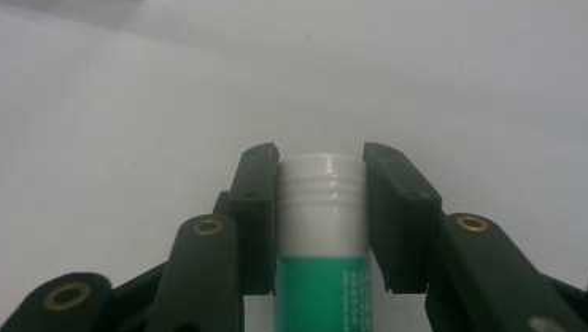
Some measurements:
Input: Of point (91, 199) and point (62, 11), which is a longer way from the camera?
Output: point (62, 11)
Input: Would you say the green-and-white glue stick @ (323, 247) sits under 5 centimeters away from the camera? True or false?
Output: false
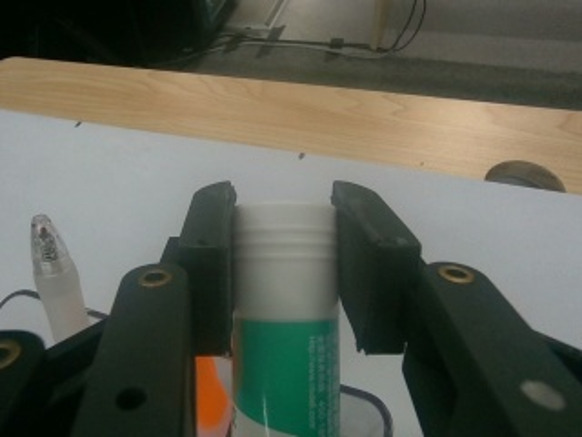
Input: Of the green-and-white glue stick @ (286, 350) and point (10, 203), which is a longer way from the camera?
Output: point (10, 203)
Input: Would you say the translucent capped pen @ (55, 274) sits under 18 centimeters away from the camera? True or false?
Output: true
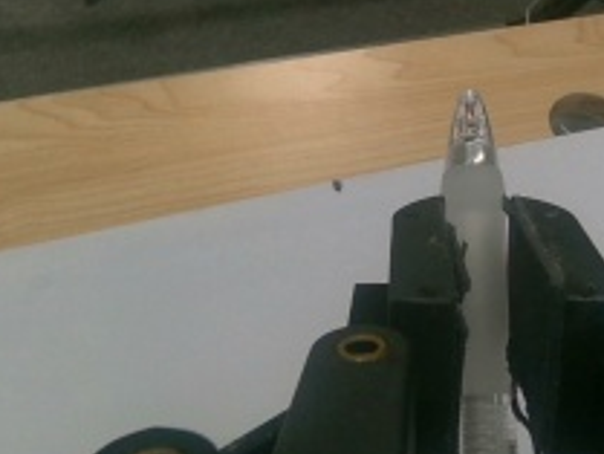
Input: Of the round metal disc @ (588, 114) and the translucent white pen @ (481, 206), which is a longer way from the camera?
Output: the round metal disc
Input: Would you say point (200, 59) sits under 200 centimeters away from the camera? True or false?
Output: true
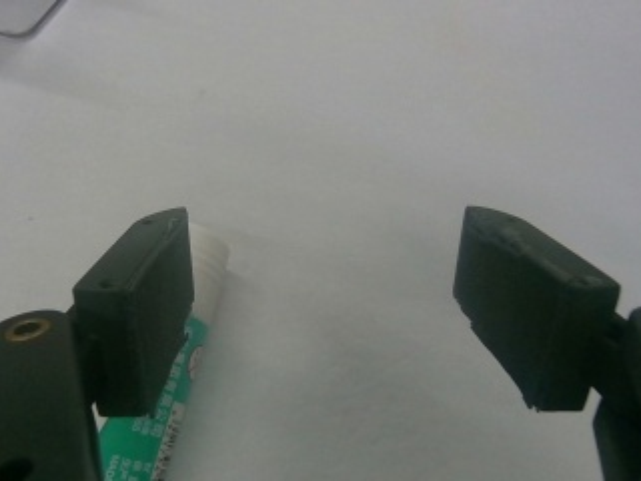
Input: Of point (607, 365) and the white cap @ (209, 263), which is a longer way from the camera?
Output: the white cap @ (209, 263)
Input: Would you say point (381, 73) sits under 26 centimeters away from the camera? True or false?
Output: true
